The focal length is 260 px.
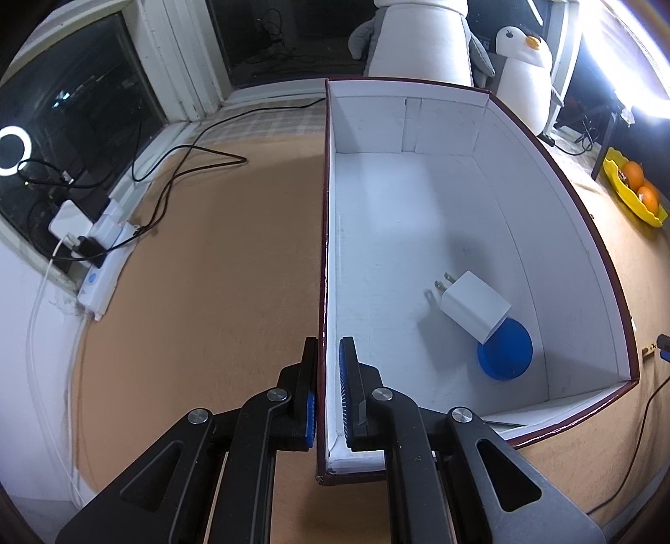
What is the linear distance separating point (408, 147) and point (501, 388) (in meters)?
0.286

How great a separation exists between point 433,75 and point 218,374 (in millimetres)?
429

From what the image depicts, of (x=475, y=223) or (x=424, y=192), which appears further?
(x=424, y=192)

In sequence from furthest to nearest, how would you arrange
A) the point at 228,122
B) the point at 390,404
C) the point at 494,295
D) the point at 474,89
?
the point at 228,122
the point at 474,89
the point at 494,295
the point at 390,404

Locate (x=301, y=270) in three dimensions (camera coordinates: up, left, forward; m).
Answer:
(0.007, 0.026, 0.226)

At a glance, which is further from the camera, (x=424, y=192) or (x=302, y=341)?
(x=424, y=192)

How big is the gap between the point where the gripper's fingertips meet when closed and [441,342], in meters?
0.103

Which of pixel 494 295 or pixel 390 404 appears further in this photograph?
pixel 494 295

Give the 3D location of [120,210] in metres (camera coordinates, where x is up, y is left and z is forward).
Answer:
(0.093, 0.287, 0.255)

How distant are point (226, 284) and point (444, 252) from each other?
0.205 m

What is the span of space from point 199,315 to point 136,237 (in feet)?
0.542

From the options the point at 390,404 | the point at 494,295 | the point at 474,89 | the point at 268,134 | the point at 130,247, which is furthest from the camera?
the point at 268,134

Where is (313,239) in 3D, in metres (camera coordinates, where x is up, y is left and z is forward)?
(0.037, 0.016, 0.240)

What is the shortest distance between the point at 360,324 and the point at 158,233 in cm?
26.8

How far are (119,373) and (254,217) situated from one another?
0.750 feet

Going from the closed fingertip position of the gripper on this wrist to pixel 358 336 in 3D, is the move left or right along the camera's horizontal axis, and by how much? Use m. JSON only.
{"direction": "right", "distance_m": 0.022}

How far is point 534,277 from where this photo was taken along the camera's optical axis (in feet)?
0.617

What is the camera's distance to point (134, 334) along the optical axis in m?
0.209

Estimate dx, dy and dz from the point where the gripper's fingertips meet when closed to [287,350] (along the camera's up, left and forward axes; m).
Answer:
(-0.021, 0.033, 0.063)

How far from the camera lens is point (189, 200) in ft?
0.955

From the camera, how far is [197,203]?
28.5cm

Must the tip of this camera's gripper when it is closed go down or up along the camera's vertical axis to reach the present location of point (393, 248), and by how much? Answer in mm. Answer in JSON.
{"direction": "up", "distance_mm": 62}

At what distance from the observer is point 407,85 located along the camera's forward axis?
0.684ft

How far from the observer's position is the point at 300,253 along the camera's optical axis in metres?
0.234

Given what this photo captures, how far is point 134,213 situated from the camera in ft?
0.981

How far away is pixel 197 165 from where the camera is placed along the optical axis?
32.8 cm

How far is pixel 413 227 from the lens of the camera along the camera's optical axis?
0.235m
